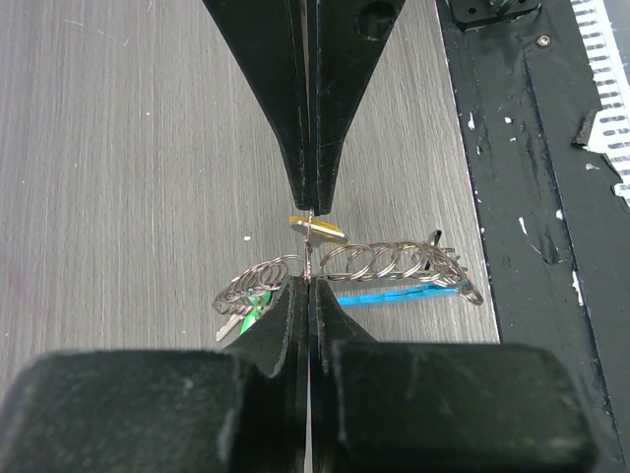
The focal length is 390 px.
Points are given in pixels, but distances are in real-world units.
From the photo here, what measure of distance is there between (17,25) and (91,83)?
141 millimetres

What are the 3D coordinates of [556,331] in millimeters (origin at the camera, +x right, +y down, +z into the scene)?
(170, 66, 271)

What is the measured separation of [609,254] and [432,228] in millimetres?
123

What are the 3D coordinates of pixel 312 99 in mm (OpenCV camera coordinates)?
(-1, -37, 102)

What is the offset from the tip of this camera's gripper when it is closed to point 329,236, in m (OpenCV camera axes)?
(0.009, -0.019, 0.003)

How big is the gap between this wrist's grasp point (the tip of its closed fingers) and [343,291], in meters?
0.162

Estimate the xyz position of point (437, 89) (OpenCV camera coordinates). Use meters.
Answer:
(0.104, -0.127, 0.328)

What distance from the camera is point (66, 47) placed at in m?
0.422

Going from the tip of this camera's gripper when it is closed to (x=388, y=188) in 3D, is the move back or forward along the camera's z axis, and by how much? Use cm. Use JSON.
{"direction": "forward", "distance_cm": 16.9}

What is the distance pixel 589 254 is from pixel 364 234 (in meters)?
0.162

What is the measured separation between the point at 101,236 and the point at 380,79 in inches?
11.62

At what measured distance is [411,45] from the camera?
342mm

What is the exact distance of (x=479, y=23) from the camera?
33.0 centimetres

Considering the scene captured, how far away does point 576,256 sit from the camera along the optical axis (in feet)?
0.906

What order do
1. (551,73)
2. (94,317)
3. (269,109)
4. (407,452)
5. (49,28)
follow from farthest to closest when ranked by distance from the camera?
(49,28)
(94,317)
(551,73)
(269,109)
(407,452)

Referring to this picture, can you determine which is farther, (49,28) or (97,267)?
(49,28)

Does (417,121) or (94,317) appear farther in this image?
(94,317)

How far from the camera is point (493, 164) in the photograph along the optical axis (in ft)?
1.000

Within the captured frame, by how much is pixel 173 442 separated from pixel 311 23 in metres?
0.084

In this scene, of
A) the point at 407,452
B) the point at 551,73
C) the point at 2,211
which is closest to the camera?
the point at 407,452

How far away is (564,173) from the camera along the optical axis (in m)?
0.291

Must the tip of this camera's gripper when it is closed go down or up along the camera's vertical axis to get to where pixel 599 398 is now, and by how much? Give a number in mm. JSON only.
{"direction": "down", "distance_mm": 89}

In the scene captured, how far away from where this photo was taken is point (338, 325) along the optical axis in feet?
0.309

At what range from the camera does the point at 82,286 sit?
13.98 inches

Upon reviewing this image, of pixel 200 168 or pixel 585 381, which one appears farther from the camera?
pixel 200 168

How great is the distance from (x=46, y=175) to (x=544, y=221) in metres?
0.461

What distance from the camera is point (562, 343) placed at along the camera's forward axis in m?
0.268
